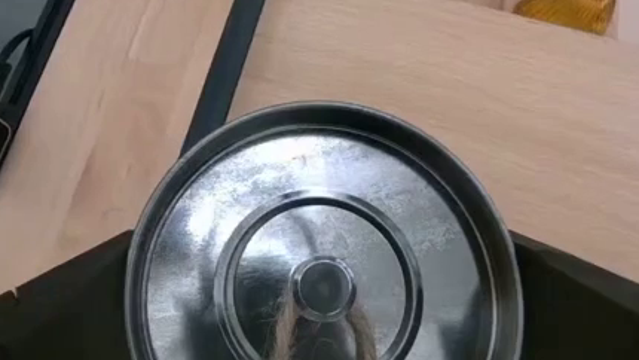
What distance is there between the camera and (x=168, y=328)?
0.089 metres

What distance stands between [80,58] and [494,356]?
356mm

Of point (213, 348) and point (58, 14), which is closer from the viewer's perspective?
point (213, 348)

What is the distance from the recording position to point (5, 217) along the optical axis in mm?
310

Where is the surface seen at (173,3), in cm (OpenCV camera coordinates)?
(-11.6, -14.0, 37.0)

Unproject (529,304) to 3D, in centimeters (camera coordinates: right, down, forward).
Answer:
(3.9, 2.3, 9.6)

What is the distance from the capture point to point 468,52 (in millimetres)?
216

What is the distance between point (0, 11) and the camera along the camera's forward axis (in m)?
1.210

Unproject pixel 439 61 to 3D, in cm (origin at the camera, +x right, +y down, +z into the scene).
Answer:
(5.1, -5.1, 21.3)

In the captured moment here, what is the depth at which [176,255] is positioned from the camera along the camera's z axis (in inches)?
3.63

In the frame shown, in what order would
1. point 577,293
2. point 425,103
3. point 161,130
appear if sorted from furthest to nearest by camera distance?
1. point 161,130
2. point 425,103
3. point 577,293

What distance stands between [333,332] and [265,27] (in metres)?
0.153

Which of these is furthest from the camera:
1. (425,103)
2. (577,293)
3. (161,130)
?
(161,130)

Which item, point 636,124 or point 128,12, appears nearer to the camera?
point 636,124

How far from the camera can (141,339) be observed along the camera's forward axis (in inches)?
3.42

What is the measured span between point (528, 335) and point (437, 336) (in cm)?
1.8

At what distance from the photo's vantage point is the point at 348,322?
8.9 cm

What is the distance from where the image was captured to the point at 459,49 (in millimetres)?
215

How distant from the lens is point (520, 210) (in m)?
0.200

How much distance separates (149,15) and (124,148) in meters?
0.111

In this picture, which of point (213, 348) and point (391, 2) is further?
point (391, 2)

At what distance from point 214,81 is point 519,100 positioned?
131 millimetres

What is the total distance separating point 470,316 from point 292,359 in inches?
1.35
